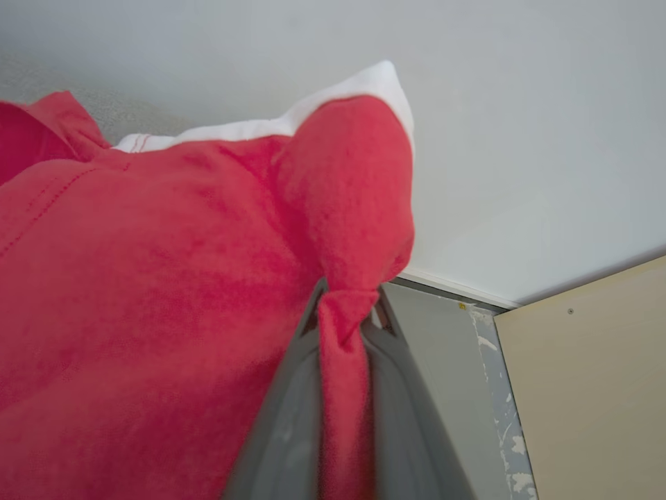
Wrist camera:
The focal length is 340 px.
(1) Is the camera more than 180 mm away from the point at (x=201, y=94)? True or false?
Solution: true
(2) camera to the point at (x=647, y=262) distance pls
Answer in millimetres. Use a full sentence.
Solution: From the viewpoint of this photo, the point at (x=647, y=262) is 670 mm away.
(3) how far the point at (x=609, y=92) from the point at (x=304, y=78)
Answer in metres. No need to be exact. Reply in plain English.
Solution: Straight-line distance, the point at (x=609, y=92) to the point at (x=304, y=78): 0.34 m.
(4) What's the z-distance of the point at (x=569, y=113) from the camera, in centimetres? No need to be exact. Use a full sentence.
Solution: From where the picture was taken, the point at (x=569, y=113) is about 38 cm away.
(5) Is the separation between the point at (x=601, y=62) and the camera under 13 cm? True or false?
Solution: false
